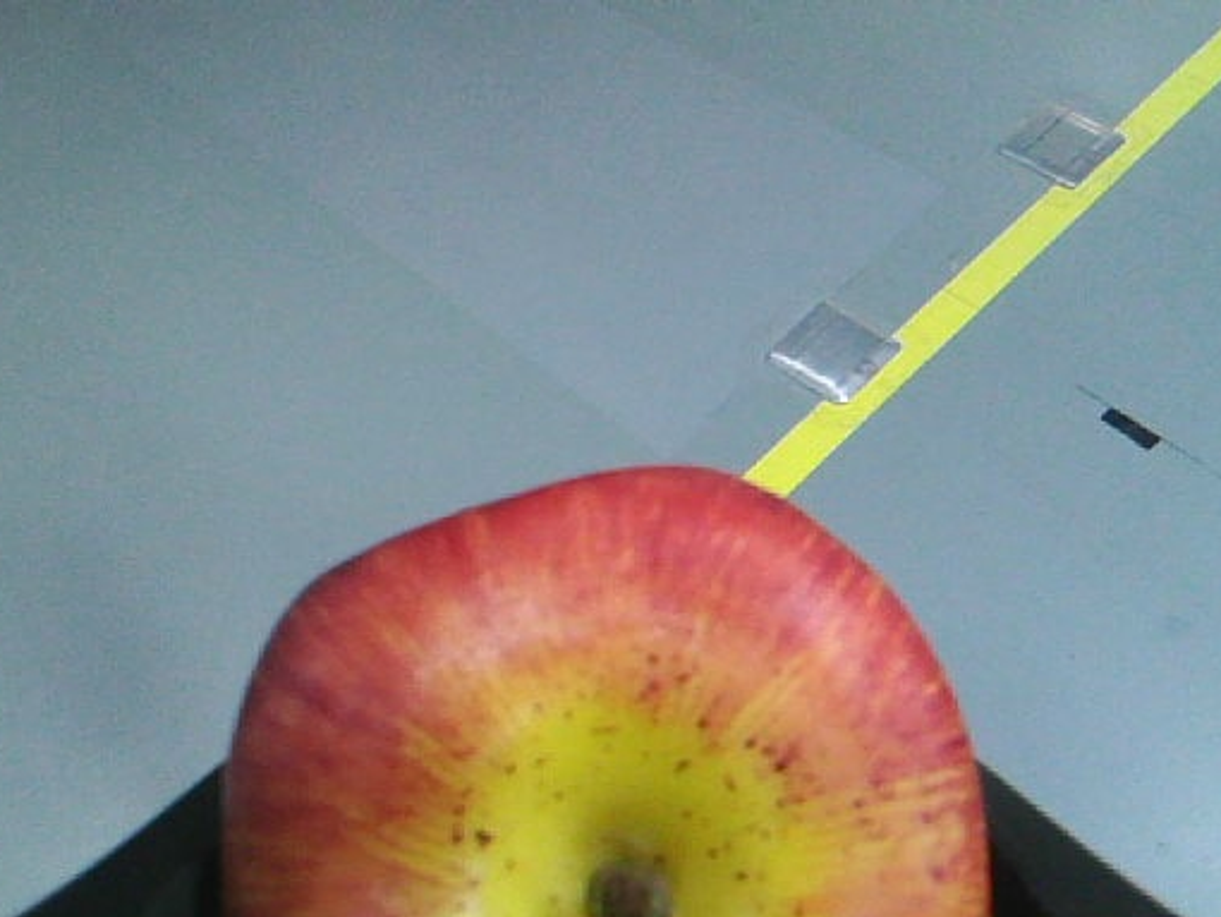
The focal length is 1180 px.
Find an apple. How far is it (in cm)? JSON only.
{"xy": [606, 839], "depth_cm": 9.6}
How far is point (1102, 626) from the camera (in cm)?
120.9
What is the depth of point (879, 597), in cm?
10.5
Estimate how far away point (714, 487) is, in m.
0.11
